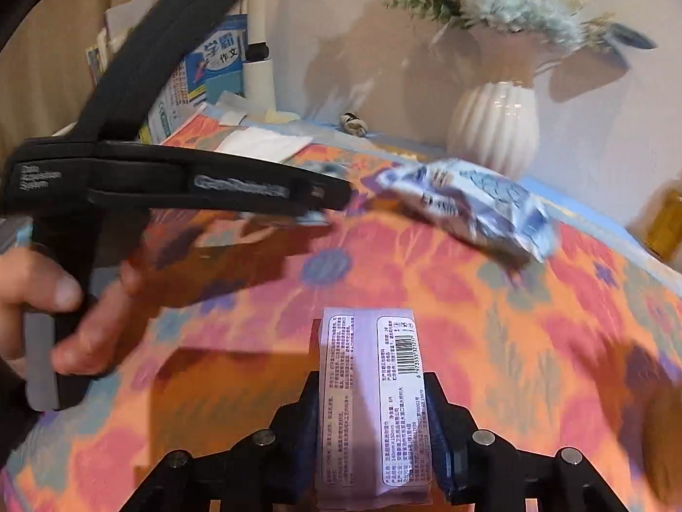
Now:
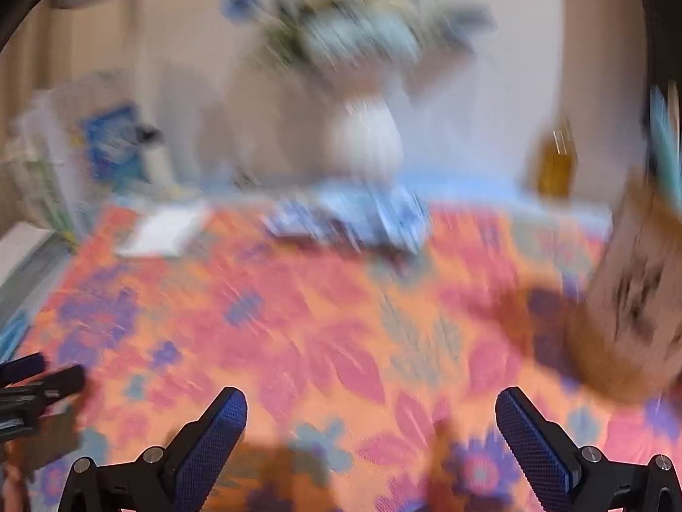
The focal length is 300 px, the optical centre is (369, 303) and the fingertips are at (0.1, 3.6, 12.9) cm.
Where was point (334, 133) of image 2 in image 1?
[468, 100]
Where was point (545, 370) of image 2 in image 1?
[620, 448]
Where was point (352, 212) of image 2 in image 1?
[479, 190]
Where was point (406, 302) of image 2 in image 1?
[513, 320]
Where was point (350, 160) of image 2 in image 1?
[482, 134]
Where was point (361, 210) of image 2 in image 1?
[489, 192]
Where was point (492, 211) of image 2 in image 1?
[610, 249]
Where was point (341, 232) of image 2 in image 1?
[461, 208]
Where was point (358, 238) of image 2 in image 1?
[478, 222]
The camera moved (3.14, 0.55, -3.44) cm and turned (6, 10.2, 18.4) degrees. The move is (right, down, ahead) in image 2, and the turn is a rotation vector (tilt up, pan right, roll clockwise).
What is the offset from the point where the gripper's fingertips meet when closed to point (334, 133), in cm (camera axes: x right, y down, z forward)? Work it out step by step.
Match in image 1: (468, 100)
Lens distortion: too large to triangulate
Estimated depth ≈ 27.5 cm
Right of the camera ≈ -3.6 cm
Down from the camera ≈ -17.8 cm
From the fingertips = (right, down, depth) - fingertips = (-3.6, -17.8, 27.5) - (0.1, 3.6, 12.9) = (-3.7, -21.4, 14.6) cm
Between the fingers? no
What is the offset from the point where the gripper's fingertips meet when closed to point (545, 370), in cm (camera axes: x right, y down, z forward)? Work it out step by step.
Match in image 1: (620, 448)
Lens distortion: too large to triangulate
Estimated depth ≈ 15.9 cm
Right of the camera ≈ 10.9 cm
Down from the camera ≈ 4.1 cm
From the fingertips = (right, down, depth) - fingertips = (10.9, 4.1, 15.9) - (0.1, 3.6, 12.9) = (10.8, 0.5, 3.0) cm
Between the fingers? no
